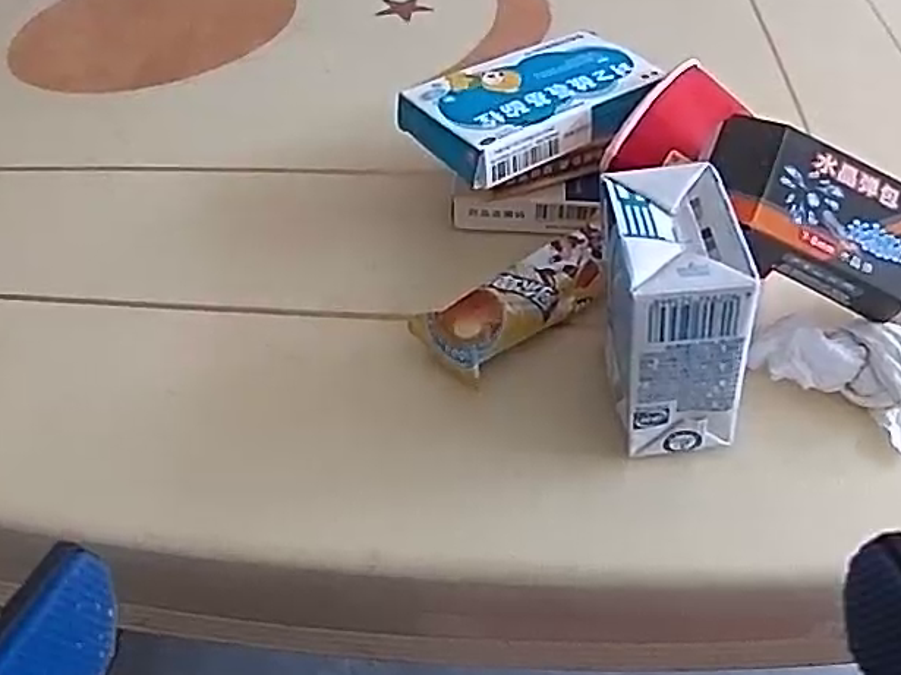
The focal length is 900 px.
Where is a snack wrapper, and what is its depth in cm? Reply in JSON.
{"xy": [560, 278], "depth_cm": 35.4}
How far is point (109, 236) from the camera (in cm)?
40.5
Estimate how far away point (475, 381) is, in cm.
34.4
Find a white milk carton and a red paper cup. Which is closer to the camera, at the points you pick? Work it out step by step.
White milk carton: at (683, 286), depth ≈ 26.4 cm
Red paper cup: at (674, 126), depth ≈ 35.8 cm
Compare the depths: 26.4 < 35.8
Closer: white milk carton
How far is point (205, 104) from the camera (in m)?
0.49
